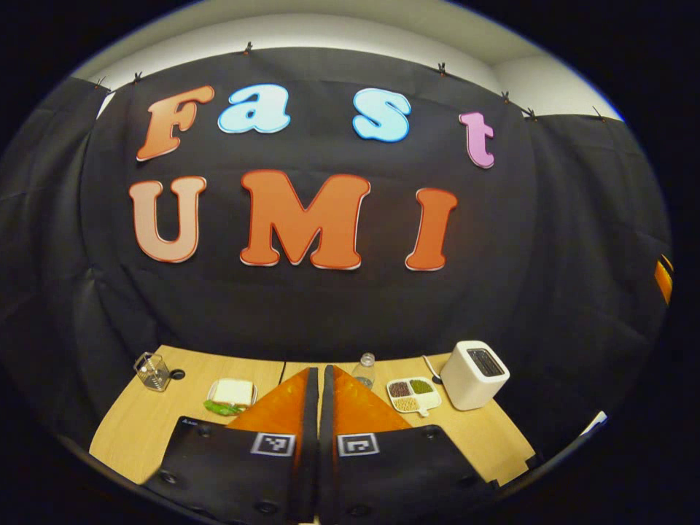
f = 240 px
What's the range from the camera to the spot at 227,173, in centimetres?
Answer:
51
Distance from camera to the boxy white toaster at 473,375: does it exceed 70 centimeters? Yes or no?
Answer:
no
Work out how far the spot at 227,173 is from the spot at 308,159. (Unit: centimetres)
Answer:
22
